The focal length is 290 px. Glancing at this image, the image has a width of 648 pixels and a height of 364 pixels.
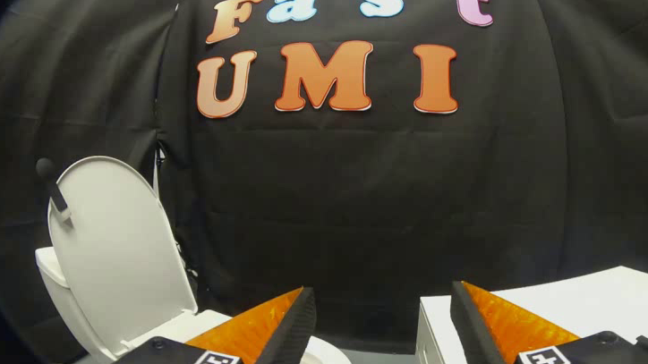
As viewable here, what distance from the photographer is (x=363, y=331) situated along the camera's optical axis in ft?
3.982

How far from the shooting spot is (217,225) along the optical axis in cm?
135.1

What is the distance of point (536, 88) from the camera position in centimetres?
89.4

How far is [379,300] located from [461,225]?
0.516 meters

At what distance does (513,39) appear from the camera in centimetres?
92.9

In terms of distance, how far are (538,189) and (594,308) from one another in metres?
0.803

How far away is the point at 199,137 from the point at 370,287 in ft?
3.631

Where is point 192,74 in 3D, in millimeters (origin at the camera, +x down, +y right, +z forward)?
(-610, -707, 1319)

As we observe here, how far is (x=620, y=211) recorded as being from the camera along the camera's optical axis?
588 millimetres

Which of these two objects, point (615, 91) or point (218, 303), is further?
point (218, 303)

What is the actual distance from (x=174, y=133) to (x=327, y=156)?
0.835 metres

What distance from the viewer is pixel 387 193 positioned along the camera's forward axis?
43.26 inches

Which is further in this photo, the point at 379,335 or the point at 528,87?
the point at 379,335

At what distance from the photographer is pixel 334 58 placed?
1.103 metres

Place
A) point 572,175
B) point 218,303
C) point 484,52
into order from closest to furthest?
point 572,175 < point 484,52 < point 218,303

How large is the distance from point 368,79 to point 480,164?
581mm

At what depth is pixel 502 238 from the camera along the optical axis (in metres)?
0.977

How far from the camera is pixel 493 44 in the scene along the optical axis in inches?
37.40

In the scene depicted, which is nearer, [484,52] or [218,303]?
[484,52]

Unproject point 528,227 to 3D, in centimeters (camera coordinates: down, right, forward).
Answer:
(21.6, 78.3, 93.0)

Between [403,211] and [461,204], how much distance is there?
230mm

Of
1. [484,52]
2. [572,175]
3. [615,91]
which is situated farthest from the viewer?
[484,52]

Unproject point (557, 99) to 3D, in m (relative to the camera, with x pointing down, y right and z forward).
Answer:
(-0.382, 0.908, 0.852)
